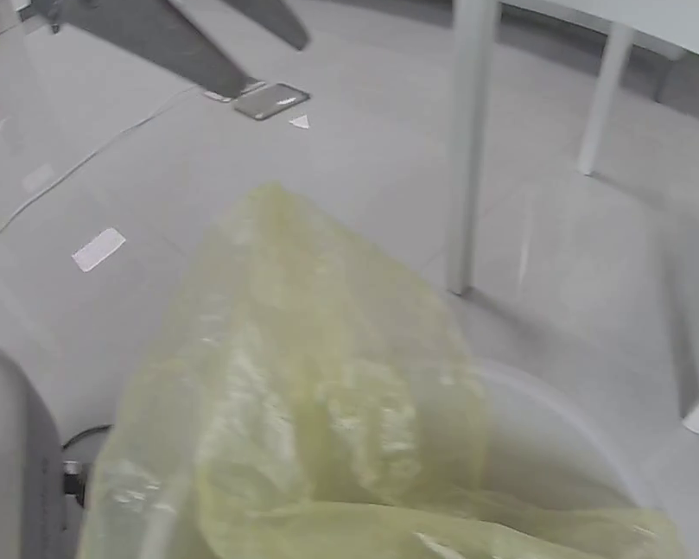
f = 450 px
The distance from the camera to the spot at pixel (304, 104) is 982 mm.
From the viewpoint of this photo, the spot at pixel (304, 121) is 924 mm away.
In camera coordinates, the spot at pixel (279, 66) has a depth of 1172 mm.
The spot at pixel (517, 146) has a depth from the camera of 787 mm.
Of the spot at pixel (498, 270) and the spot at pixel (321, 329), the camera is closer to the spot at pixel (321, 329).
